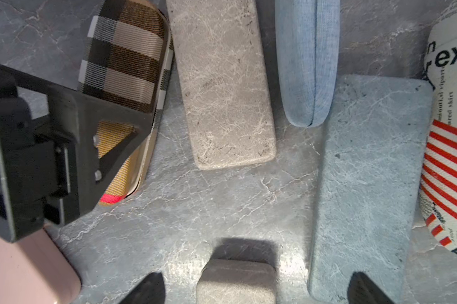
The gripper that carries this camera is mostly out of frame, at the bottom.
[request] how far ahead of the gripper tips is the pink case at (23, 277) along its axis
In inches, please. No need to be exact.
[reply] ~4 inches
[request] Exercise: find the lateral displacement from the fingertips to the pink case at (23, 277). In inches, please. No need to be exact.
[reply] left by 9 inches
